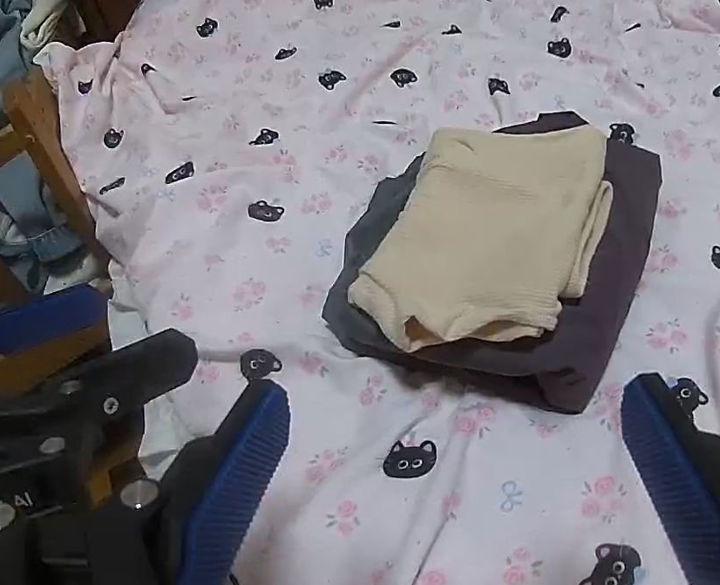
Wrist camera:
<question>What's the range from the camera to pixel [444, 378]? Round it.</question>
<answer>30 centimeters</answer>
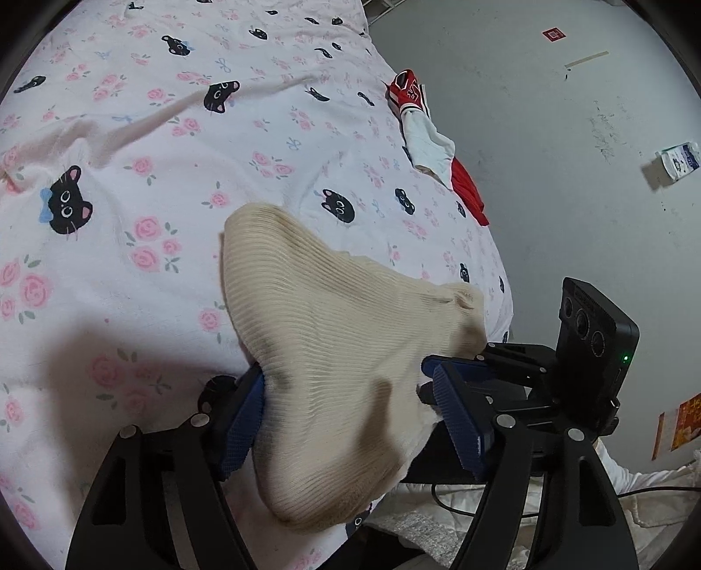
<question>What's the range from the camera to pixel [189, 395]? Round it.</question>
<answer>9 centimeters</answer>
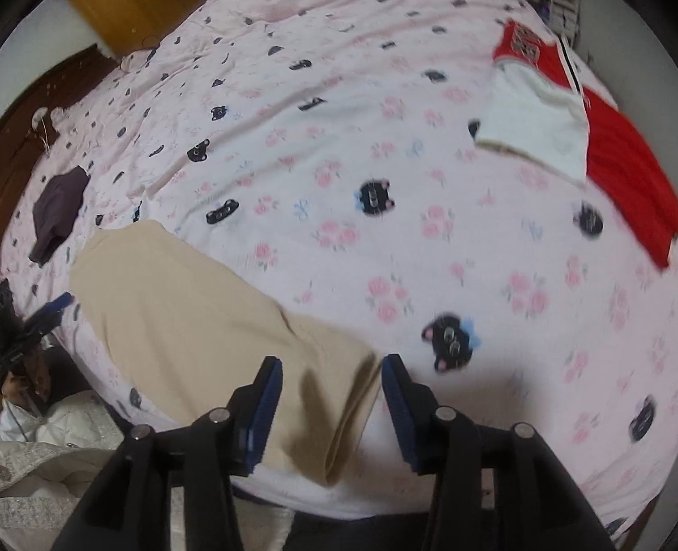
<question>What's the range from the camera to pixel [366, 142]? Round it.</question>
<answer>23 centimeters</answer>
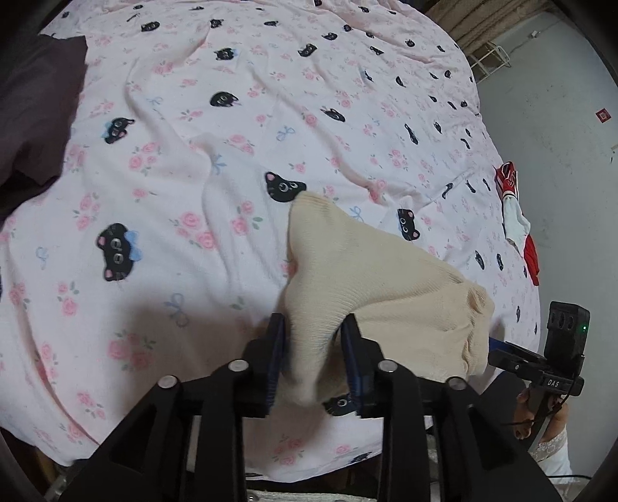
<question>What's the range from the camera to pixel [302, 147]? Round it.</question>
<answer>19 centimeters</answer>
